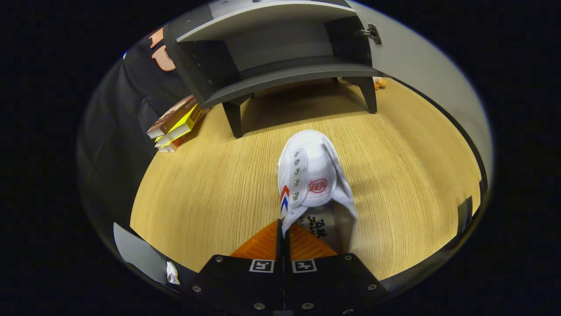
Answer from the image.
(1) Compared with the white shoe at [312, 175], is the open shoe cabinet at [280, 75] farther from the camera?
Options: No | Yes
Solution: Yes
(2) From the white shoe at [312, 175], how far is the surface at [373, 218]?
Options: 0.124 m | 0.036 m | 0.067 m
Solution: 0.124 m
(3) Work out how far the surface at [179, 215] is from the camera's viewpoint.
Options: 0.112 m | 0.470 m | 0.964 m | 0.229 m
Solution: 0.229 m
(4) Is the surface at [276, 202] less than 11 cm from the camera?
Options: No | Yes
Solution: No
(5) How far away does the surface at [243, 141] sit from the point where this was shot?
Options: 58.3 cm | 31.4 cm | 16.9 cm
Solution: 31.4 cm
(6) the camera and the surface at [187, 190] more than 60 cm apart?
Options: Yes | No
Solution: No
